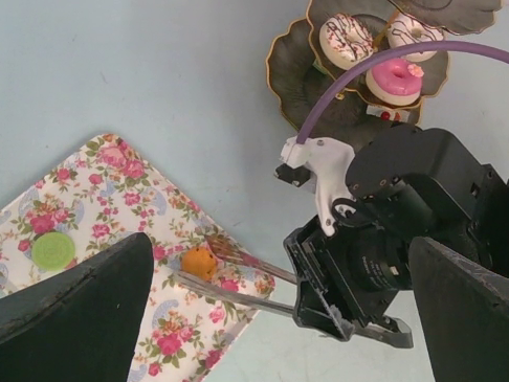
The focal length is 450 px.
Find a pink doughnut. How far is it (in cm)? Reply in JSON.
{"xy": [396, 76], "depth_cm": 53.9}
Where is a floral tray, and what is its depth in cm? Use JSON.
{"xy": [103, 198], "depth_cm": 54.9}
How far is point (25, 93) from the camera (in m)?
0.572
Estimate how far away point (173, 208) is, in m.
0.567
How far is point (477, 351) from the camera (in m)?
0.097
